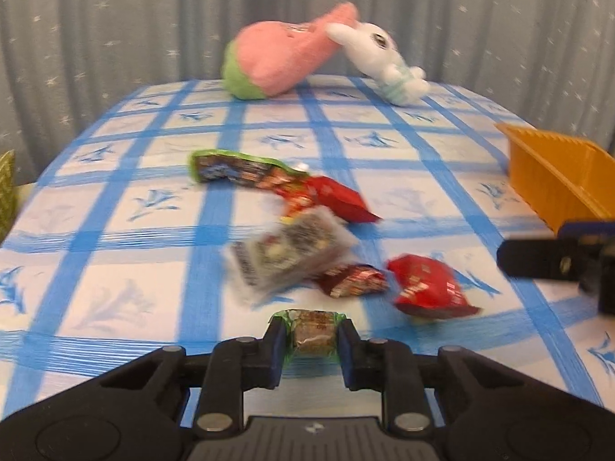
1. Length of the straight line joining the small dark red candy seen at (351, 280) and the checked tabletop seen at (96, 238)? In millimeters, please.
roughly 209 mm
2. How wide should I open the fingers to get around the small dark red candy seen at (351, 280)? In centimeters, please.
roughly 2.1 cm
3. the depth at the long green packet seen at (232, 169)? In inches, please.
roughly 11.5 in
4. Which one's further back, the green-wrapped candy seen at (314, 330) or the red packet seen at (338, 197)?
the red packet
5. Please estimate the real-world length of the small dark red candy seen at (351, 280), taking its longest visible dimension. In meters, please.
roughly 0.043 m
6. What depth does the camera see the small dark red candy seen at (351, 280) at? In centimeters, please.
roughly 20.1 cm
